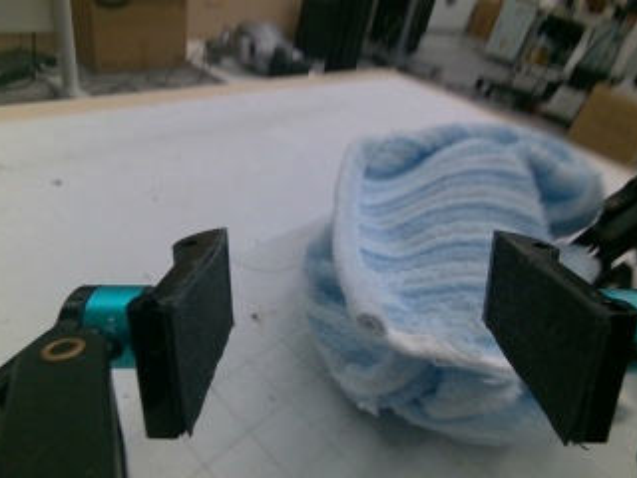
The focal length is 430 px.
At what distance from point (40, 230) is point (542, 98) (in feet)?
11.881

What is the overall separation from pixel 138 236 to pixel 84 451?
20.5 centimetres

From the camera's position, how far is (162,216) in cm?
25.5

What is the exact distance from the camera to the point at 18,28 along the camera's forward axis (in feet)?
4.913

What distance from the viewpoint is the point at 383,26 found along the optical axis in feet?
10.999

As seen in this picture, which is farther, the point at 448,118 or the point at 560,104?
the point at 560,104

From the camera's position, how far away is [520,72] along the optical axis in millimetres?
3678

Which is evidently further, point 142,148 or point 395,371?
point 142,148

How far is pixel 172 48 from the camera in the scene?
228.3 cm

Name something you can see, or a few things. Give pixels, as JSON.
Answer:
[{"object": "towel", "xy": [450, 277]}]

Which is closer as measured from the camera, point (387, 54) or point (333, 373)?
point (333, 373)

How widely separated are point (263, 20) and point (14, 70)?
1581 mm

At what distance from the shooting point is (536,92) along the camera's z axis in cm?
325.2

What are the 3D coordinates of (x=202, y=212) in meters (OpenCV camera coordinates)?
(-0.072, -0.017, 0.266)

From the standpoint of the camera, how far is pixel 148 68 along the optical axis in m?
2.242

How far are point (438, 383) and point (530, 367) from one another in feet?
0.243

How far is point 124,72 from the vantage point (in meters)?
2.162

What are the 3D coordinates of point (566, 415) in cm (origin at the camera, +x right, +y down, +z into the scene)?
(4.3, 3.0, 7.4)
